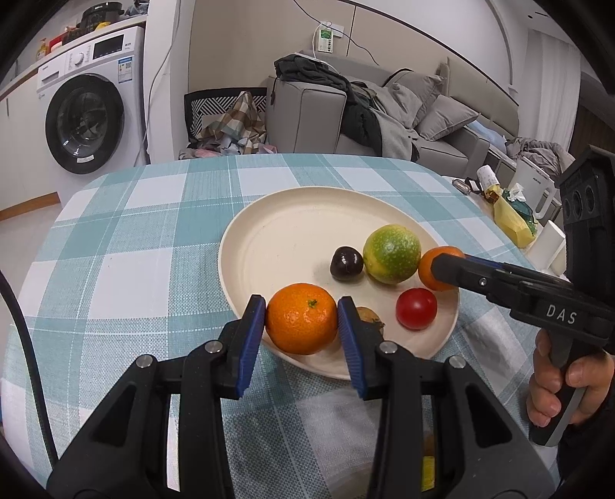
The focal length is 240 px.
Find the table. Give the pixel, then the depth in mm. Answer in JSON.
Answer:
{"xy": [115, 268], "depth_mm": 162}

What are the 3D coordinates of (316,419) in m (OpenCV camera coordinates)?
(0.009, 0.104, 0.108)

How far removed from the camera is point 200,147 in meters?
1.208

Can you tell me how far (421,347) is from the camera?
0.448ft

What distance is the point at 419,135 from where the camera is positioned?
1154 millimetres

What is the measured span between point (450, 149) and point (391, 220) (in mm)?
1326

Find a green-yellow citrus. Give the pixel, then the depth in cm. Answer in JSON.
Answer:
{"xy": [392, 253], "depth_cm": 16.1}

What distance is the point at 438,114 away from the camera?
1.072 metres

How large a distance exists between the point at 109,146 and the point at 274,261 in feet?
3.168

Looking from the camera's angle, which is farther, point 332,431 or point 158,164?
point 158,164

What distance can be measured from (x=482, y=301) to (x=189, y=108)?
1.469 metres

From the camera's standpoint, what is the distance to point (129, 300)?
0.472ft

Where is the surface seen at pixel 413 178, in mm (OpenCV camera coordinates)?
(204, -112, 382)

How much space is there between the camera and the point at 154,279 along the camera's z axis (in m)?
0.164

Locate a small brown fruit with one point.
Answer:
(369,316)

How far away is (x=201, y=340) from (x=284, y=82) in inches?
39.95

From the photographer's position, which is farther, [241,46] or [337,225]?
[241,46]

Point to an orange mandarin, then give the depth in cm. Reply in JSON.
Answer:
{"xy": [302, 318], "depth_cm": 11.1}

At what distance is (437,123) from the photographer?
1.094 metres

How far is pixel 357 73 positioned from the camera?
1164mm

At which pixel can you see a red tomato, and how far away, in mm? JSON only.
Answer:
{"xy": [416, 308], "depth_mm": 145}

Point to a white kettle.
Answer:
[532,184]
